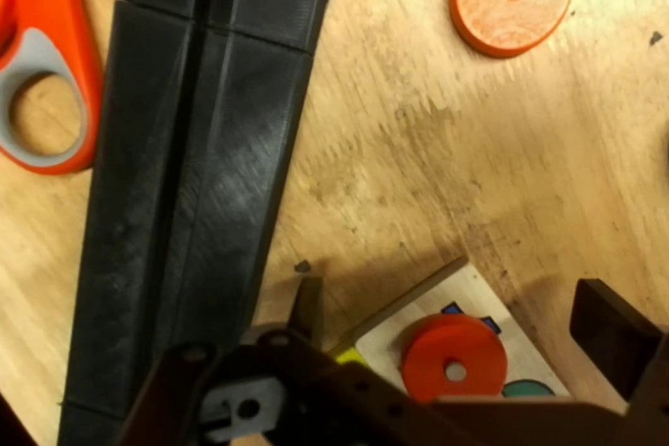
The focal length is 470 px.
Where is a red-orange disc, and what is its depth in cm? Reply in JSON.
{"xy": [455, 358], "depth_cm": 16.3}
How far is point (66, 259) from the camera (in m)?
0.188
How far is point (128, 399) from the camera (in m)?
0.183
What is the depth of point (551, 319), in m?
0.176
